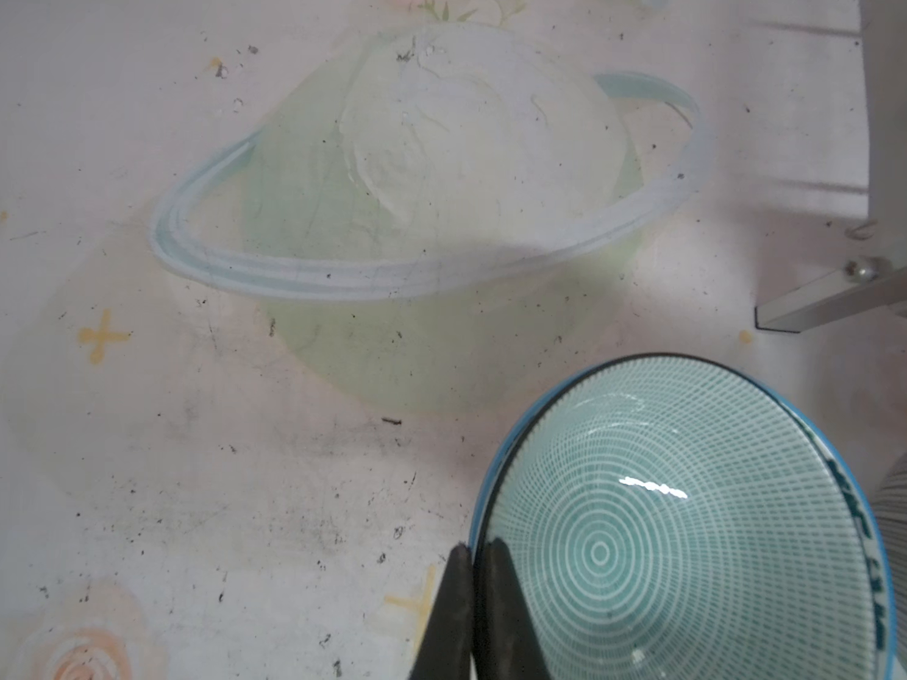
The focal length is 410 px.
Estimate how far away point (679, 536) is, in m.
0.128
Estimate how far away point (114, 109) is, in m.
0.213
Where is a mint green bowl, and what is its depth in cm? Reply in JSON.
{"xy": [675, 508], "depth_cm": 12.9}
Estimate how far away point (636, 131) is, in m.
0.208
